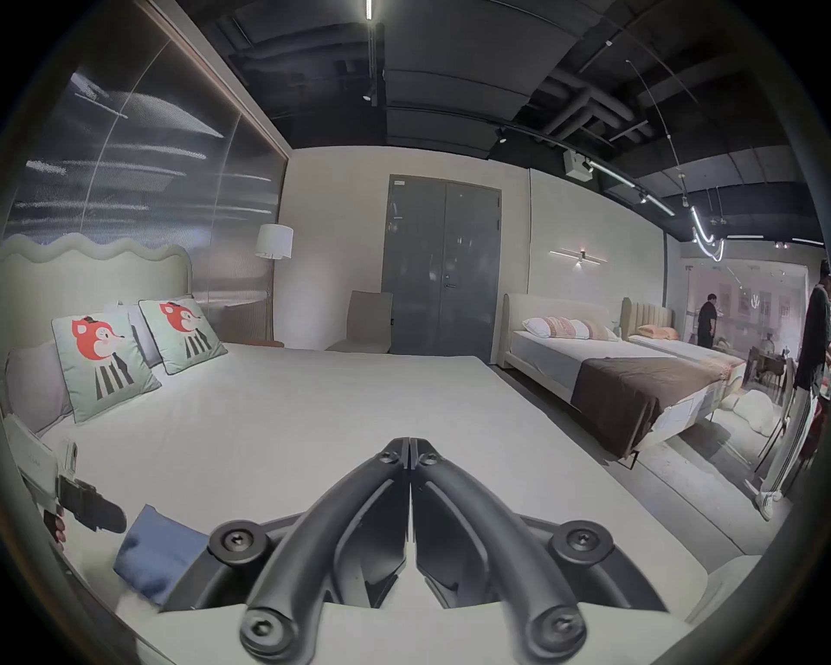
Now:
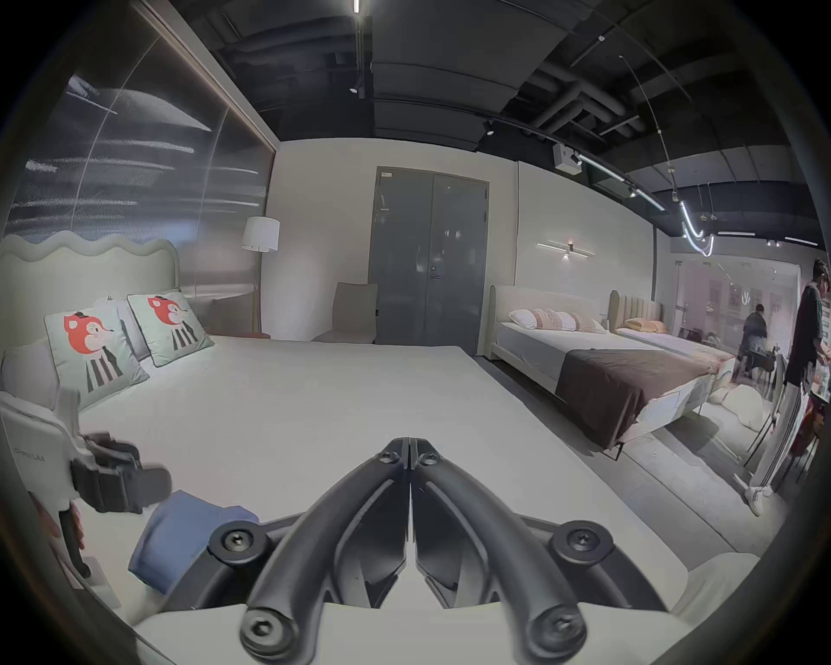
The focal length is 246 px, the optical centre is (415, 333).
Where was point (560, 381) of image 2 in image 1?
[575, 390]
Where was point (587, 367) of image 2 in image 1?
[603, 376]
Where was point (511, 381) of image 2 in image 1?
[525, 390]
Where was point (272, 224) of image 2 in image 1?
[286, 232]
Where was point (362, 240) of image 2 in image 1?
[375, 248]
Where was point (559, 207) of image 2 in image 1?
[571, 214]
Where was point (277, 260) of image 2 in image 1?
[290, 267]
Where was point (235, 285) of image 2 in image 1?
[248, 292]
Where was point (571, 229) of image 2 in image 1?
[583, 236]
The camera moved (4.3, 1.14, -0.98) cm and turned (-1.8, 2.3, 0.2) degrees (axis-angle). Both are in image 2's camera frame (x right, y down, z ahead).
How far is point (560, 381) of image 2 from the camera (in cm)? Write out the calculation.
Same point in image 1: (575, 390)
Lens distortion: too large to triangulate
Depth by eye ~ 163.0 cm
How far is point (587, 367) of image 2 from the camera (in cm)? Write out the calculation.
Same point in image 1: (603, 376)
Lens distortion: too large to triangulate
Depth by eye ~ 135.8 cm
